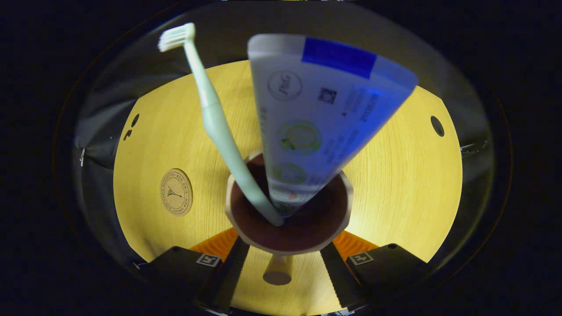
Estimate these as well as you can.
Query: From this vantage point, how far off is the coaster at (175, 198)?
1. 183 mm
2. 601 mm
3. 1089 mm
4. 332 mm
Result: 1.
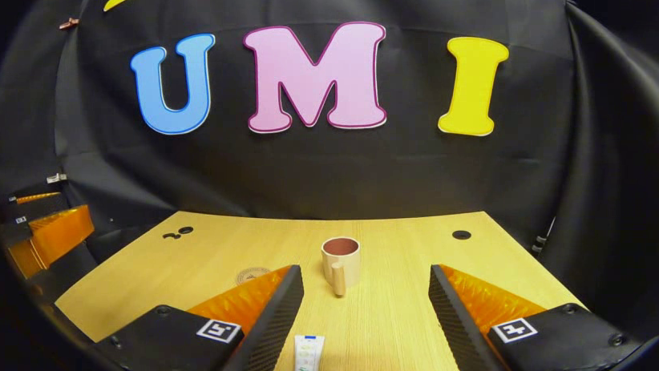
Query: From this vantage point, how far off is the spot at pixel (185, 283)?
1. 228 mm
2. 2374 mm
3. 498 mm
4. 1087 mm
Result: 3.
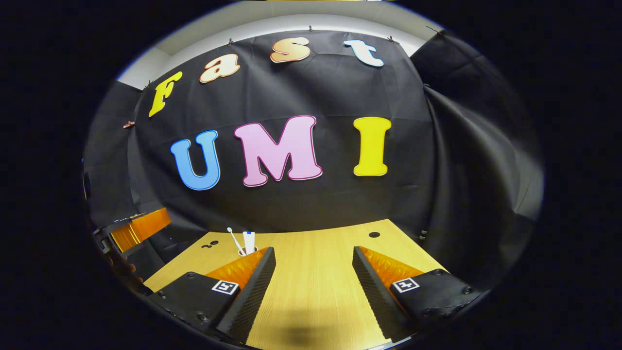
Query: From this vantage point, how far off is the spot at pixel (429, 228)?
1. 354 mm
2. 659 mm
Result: 2.
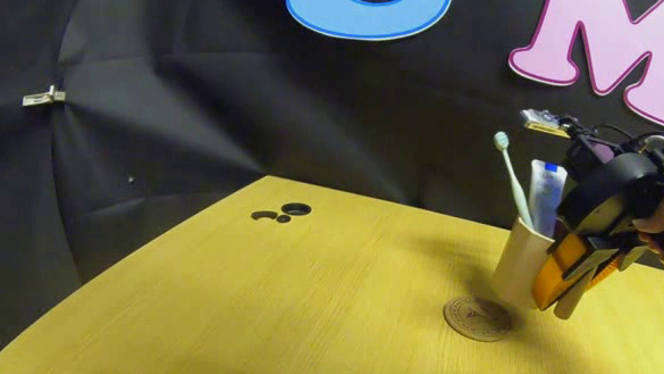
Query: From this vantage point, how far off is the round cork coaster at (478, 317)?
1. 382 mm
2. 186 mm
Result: 1.
